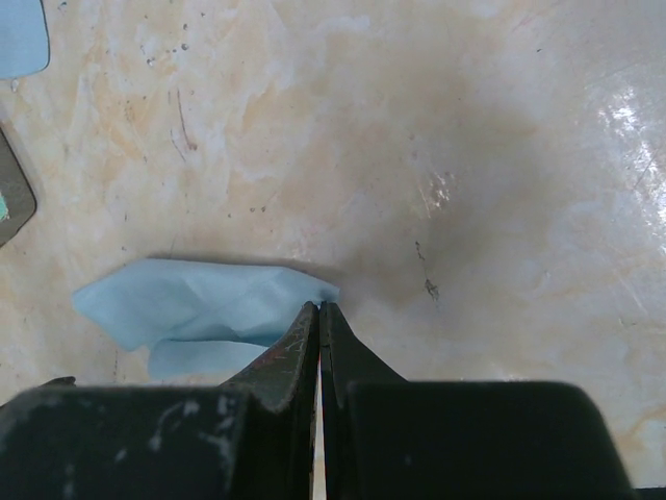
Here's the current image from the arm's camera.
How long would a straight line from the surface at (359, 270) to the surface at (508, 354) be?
The estimated distance from the surface at (508, 354) to the surface at (359, 270) is 6.1 cm.
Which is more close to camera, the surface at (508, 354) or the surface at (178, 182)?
Between the surface at (508, 354) and the surface at (178, 182), the lens is nearest to the surface at (508, 354).
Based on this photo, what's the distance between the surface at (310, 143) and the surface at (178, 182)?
A straight line from the surface at (310, 143) to the surface at (178, 182) would be 7.0 cm long.
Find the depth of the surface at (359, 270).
The surface at (359, 270) lies at roughly 15.8 cm from the camera.
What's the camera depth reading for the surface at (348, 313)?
The photo places the surface at (348, 313) at a depth of 16.4 cm.
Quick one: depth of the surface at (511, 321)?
The distance between the lens and the surface at (511, 321) is 13.9 cm.
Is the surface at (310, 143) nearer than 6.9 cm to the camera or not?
no
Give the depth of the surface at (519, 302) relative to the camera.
Measured from the camera, the surface at (519, 302) is 13.6 cm away.
